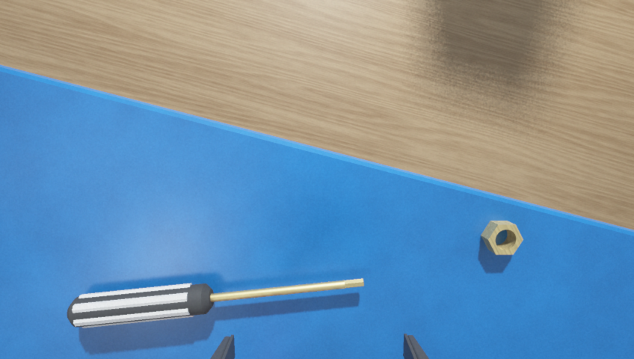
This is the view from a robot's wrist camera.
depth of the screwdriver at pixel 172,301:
7.1 inches.
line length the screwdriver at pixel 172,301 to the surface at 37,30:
42.2 inches.
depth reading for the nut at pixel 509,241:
7.6 inches.
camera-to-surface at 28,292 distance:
7.7 inches.
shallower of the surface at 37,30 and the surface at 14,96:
The surface at 14,96.
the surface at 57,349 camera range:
7.9 inches.
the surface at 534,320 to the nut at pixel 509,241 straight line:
2.0 inches.
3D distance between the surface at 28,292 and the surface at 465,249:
9.3 inches.
